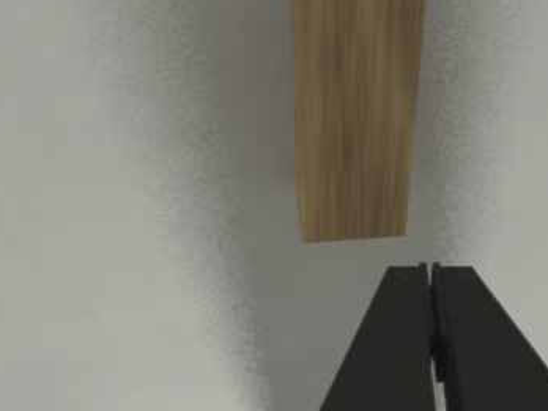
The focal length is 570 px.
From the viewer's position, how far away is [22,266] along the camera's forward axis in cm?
20.7

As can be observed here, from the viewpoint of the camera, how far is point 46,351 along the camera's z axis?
0.229m

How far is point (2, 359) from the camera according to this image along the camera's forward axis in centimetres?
23.0

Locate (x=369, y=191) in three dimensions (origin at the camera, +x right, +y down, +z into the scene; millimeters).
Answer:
(27, -4, 155)

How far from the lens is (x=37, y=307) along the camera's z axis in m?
0.217

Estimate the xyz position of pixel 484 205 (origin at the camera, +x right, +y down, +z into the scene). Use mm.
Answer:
(76, 0, 197)

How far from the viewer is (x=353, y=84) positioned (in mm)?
138

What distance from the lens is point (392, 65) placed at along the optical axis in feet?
0.444

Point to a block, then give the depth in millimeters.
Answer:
(355, 77), 137 millimeters

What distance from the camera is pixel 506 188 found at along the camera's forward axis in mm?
193

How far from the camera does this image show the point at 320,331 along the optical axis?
22.9cm
